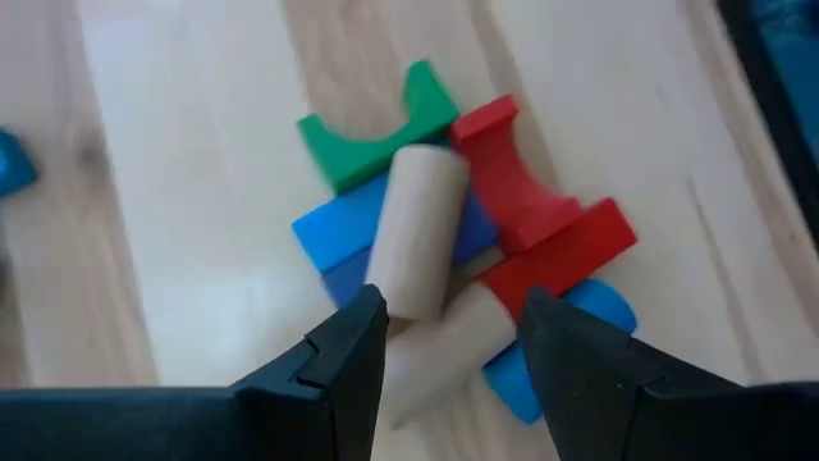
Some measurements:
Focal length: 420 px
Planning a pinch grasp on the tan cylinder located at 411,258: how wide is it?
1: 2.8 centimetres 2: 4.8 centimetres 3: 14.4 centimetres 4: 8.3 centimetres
1
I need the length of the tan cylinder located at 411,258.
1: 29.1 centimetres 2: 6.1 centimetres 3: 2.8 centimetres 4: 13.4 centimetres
2
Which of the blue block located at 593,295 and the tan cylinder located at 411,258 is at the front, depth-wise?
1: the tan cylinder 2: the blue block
1
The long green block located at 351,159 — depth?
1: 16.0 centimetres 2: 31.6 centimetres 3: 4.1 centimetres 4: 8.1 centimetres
1
